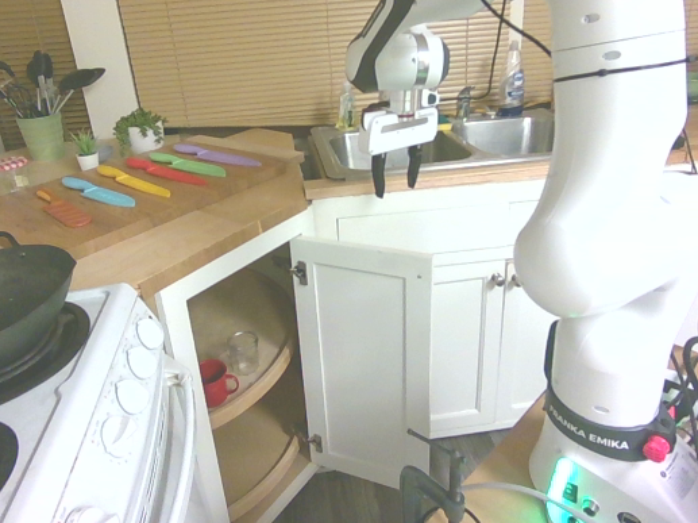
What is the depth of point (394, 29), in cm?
79.5
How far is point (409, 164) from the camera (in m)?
1.135
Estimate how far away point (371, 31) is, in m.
0.839
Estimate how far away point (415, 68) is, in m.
0.907
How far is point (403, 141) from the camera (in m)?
1.072
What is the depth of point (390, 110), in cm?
103.2
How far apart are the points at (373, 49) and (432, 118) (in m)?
0.309
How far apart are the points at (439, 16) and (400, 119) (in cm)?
31.1
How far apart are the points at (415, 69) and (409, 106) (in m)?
0.124
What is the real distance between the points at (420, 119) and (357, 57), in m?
0.254
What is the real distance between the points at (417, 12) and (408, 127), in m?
0.344
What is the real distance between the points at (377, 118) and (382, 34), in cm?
22.5
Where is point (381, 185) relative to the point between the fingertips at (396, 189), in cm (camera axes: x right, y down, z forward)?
-3.6, -0.8, -4.2
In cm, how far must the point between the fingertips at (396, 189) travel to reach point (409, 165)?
6.0
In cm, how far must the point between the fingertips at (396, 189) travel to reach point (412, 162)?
6.7
